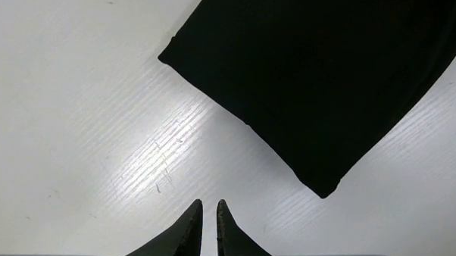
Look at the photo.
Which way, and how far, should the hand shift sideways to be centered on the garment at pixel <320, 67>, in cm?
Approximately 8.7 centimeters right.
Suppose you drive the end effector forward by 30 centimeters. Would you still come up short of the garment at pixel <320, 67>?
No
